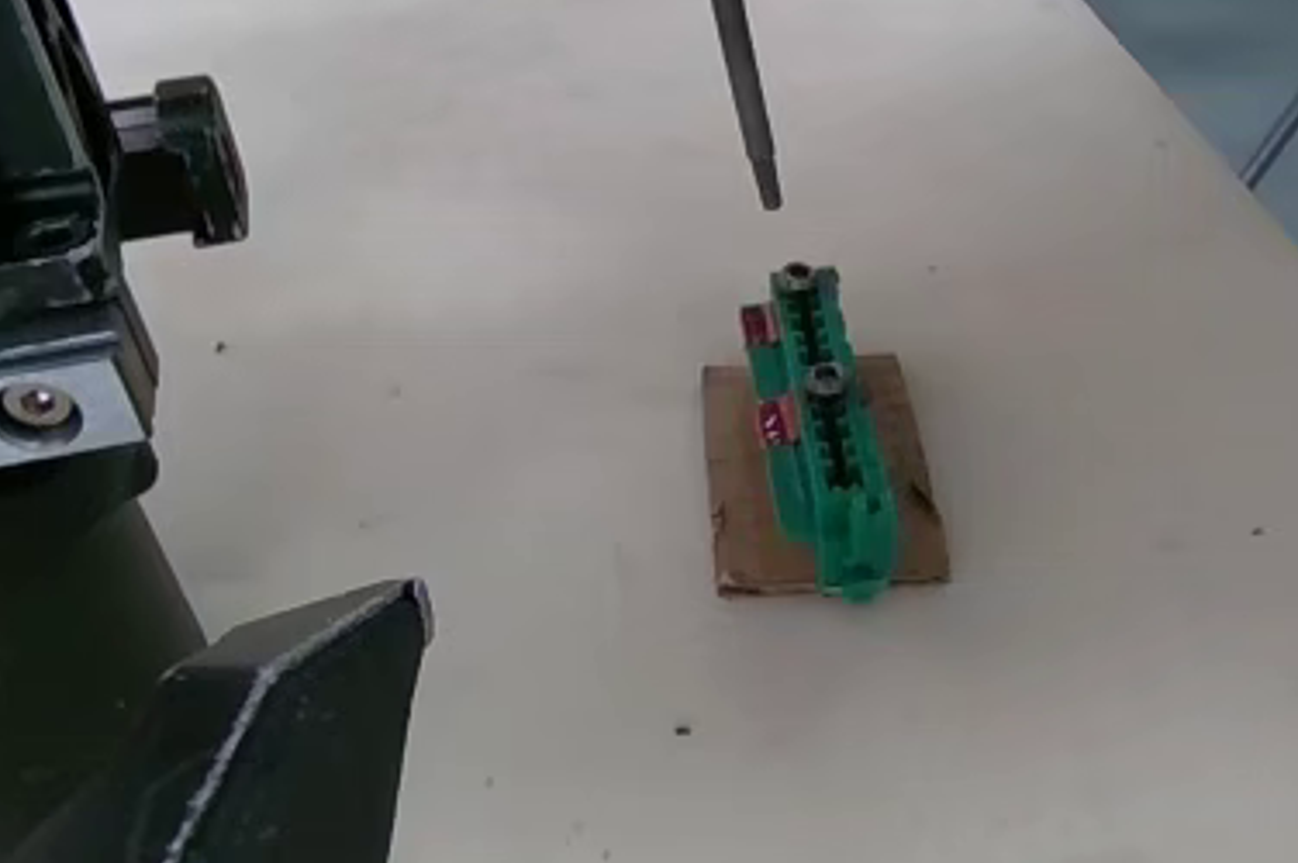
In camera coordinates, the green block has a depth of 15.5 cm.
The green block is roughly 1.4 cm across.
